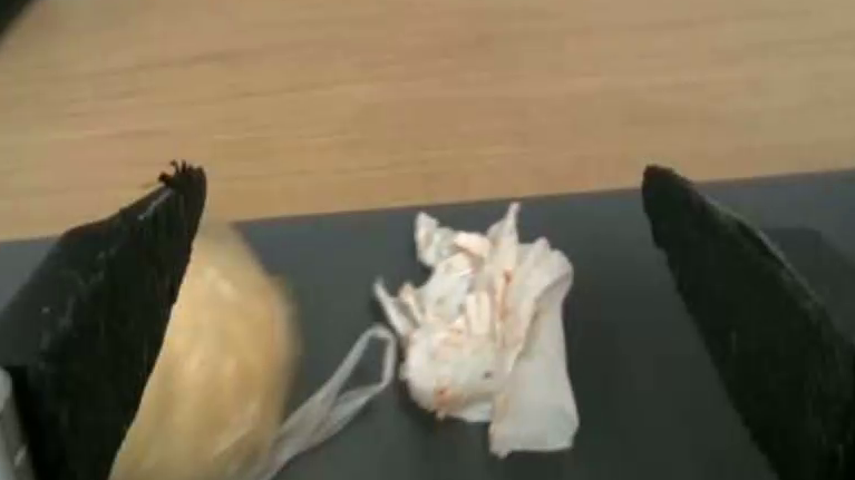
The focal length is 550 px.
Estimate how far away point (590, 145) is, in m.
0.319
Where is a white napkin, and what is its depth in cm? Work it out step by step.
Location: (482, 334)
Edges: (402, 340), (560, 325)
Size in pixels = sqrt((560 - 402)**2 + (340 - 325)**2) = 159 px
Real size ~ 6.3 cm
Depth = focal length * real size / size in pixels = 550 * 6.3 / 159 = 21.8 cm
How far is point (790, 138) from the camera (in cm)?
31.5
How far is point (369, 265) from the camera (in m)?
0.266
